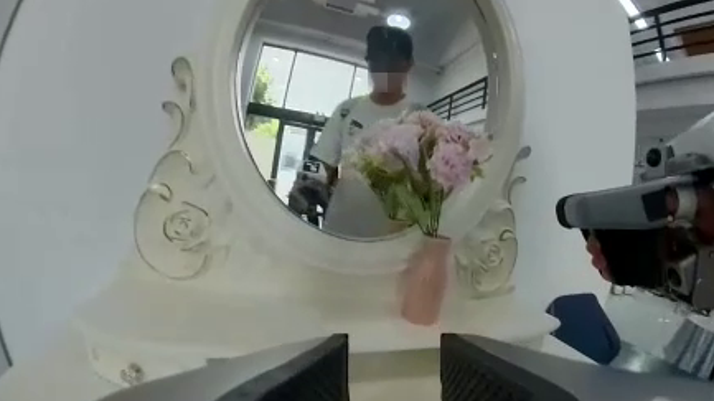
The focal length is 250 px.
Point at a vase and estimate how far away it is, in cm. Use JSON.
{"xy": [426, 273], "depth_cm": 34.6}
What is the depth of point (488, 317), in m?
0.405
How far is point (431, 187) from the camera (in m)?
0.298
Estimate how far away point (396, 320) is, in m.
0.352
